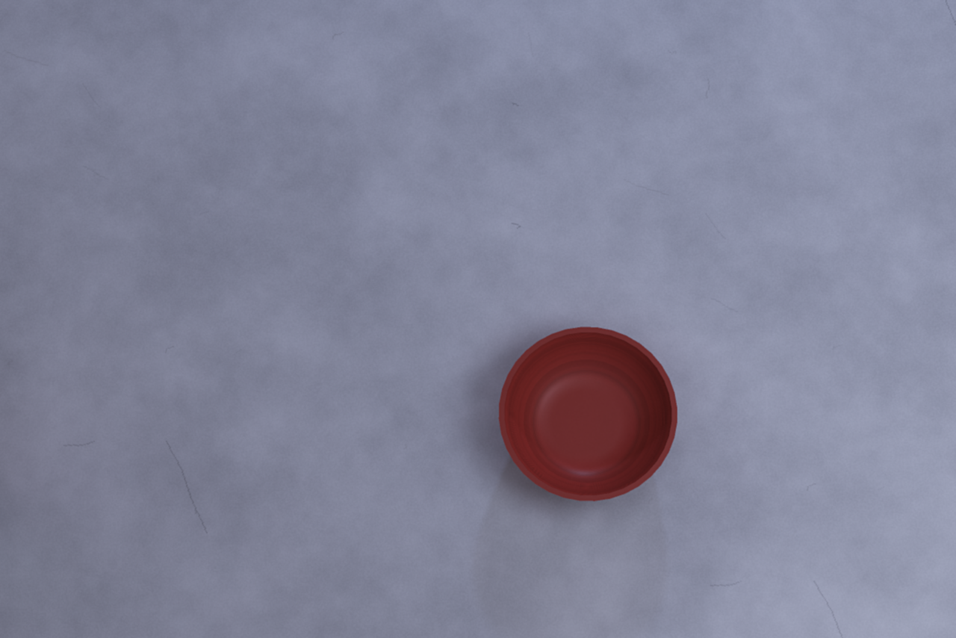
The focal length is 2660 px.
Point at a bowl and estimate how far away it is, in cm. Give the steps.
Pixel: (588, 414)
Opposite edges: (499, 413), (677, 413)
Size in pixels = 677 - 499 = 178 px
Actual size: about 9.4 cm
Depth = focal length * actual size / size in pixels = 2660 * 9.4 / 178 = 140.5 cm
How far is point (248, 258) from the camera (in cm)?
145.0
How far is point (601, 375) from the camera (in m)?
1.427
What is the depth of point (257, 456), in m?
1.421
